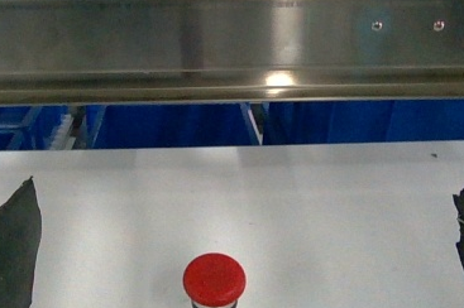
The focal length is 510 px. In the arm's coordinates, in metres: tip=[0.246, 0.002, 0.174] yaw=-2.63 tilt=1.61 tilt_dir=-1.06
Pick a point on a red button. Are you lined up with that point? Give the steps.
Red button: pixel (214, 304)
Going straight down, the gripper lands: below the image
Offset right in the image ~ 0.001 m
Offset up in the image ~ 0.124 m
Image right, in the arm's axes = (cos(yaw), sin(yaw)) = (cos(-2.63), sin(-2.63)) = (-0.872, -0.490)
Image up, in the arm's axes = (-sin(yaw), cos(yaw)) = (0.490, -0.872)
Move = offset right * image right + offset up * image up = 0.001 * (-0.872, -0.490) + 0.124 * (0.490, -0.872) = (0.060, -0.109) m
Goal = tip + move = (0.246, 0.002) + (0.060, -0.109) = (0.306, -0.107) m
Distance to move = sqrt(0.060**2 + (-0.109)**2) = 0.124 m
Lined up (within 0.02 m)? 0.124 >= 0.02, so no
